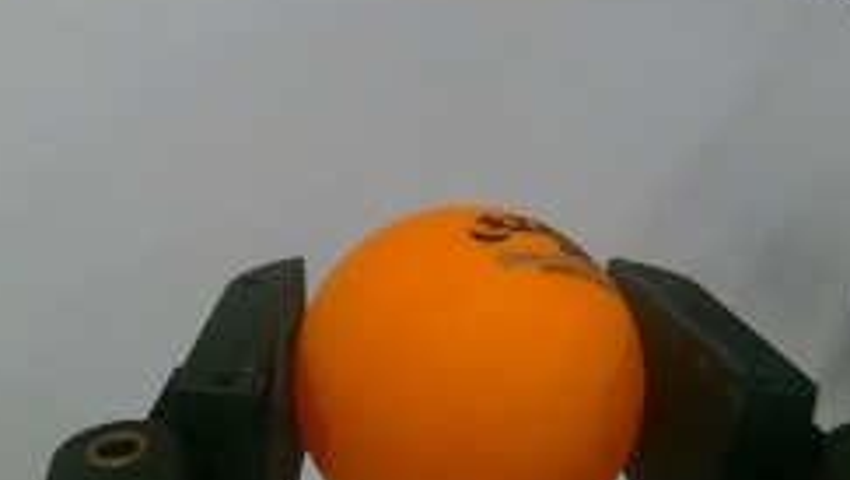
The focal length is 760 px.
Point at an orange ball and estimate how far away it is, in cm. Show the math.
Pixel: (466, 348)
Endpoints: (295, 381), (641, 381)
Apparent size = 641 - 295 = 346 px
Physical size ~ 4.0 cm
Depth = focal length * physical size / apparent size = 760 * 4.0 / 346 = 8.8 cm
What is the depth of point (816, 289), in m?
0.29
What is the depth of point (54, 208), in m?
0.26
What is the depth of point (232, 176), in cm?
27.9
